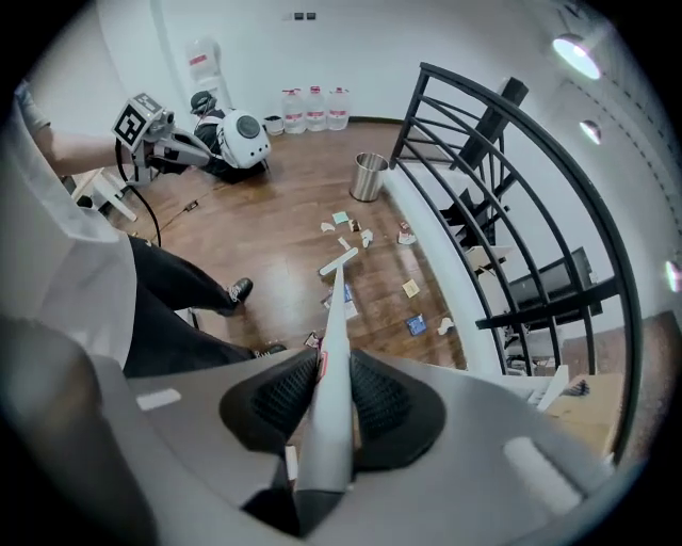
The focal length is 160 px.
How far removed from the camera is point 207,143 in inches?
32.69

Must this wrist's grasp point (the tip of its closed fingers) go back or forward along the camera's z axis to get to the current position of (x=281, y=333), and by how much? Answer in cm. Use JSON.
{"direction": "forward", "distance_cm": 71.2}

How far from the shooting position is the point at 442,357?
2.678 ft

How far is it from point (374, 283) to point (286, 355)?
920 mm

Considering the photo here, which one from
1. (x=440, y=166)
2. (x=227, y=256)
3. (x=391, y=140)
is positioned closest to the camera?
(x=227, y=256)

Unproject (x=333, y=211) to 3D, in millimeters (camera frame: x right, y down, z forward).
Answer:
(-30, -420, 1157)

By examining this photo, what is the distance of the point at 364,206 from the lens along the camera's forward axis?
3.948 ft

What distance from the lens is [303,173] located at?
4.301ft

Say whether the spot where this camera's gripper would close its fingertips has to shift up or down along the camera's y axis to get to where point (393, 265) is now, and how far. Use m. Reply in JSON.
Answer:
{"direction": "up", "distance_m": 0.074}

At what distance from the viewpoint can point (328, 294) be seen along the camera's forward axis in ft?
3.02

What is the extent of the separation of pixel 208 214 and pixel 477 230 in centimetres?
188.7

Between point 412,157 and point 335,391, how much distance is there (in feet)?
5.62

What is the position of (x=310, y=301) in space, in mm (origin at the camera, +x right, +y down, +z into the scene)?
(-151, 189, 899)

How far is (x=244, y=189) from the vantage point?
1.20 metres

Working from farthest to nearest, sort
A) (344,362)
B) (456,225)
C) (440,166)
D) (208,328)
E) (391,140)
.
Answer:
(456,225), (391,140), (440,166), (208,328), (344,362)

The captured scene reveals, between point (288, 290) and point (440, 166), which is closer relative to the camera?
point (288, 290)

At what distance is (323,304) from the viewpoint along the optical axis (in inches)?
35.39

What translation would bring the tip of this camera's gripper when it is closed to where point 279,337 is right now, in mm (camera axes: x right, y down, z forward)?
(-305, 325, 703)

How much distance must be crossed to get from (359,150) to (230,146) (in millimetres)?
1289

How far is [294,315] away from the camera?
0.86 meters

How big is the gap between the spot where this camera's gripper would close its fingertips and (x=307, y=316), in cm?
80.5

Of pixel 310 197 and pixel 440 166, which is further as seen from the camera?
pixel 440 166

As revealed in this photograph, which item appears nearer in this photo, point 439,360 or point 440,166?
point 439,360

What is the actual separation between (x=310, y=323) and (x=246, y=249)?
64.9 cm

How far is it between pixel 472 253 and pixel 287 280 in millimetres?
3884

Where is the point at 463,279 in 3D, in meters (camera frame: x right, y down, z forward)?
(0.788, 0.074, 0.855)

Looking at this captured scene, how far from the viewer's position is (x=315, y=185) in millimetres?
1257
